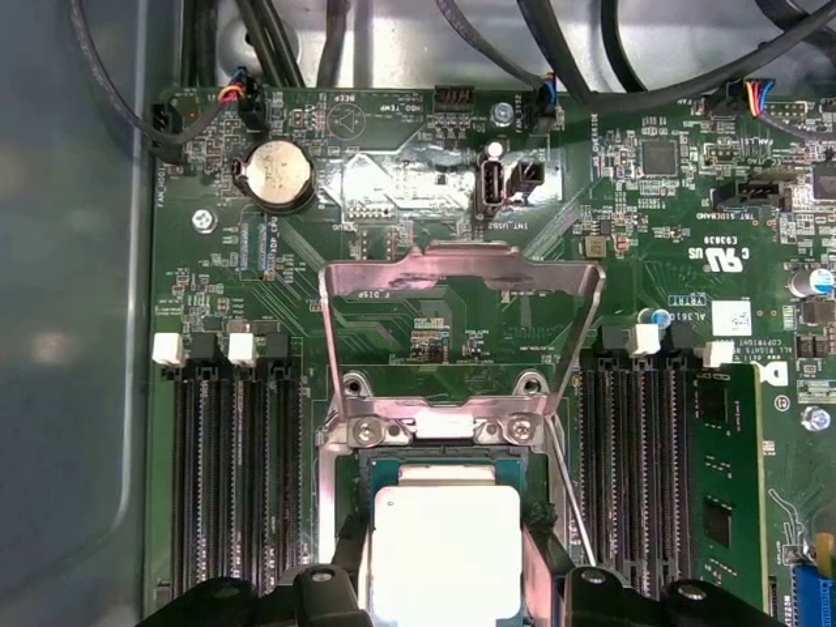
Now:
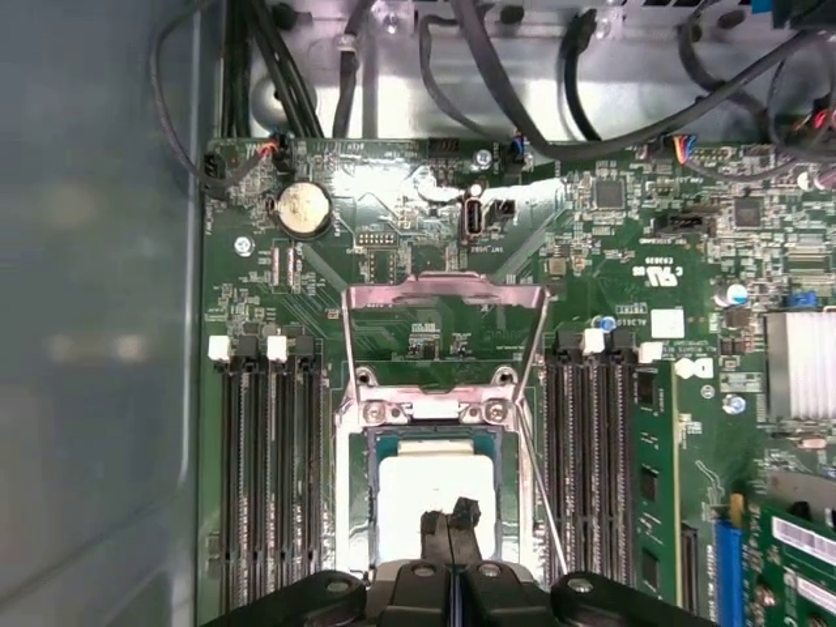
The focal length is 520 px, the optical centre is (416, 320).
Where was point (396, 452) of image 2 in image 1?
[396, 480]
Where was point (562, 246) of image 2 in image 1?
[601, 222]
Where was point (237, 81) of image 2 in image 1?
[200, 22]
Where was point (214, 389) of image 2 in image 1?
[165, 400]
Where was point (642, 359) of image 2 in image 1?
[707, 363]
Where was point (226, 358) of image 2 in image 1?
[176, 361]
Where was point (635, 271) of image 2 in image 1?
[691, 253]
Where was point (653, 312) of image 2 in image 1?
[714, 304]
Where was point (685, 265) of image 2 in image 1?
[752, 246]
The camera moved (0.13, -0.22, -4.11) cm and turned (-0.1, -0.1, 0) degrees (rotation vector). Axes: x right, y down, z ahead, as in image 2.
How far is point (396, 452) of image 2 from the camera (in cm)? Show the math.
Same point in image 1: (396, 480)
Lens distortion: small
With the camera's turn undone = (396, 480) rotated by (0.1, 0.1, 0) degrees = (397, 479)
Shift in y = 479 - 452 = 27 px
Pixels from centre = 479 - 320 = 159 px
Depth = (focal length * move down - pixels from centre * move ahead) / shift = (520 * (-0.22) - 159 * (-4.11)) / 27 = (-114.4 - (-653.49)) / 27 = 539.09 / 27 = 20.0 cm
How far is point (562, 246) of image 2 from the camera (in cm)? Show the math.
Same point in image 1: (601, 222)
Lens distortion: small
With the camera's turn undone = (601, 222) rotated by (0.1, 0.1, 0) degrees = (602, 221)
Shift in x = 602 - 562 = 40 px
Pixels from centre = 602 - 416 = 186 px
Depth = (focal length * move right - pixels from centre * move ahead) / shift = (520 * 0.13 - 186 * (-4.11)) / 40 = (67.6 - (-764.46)) / 40 = 832.06 / 40 = 20.8 cm
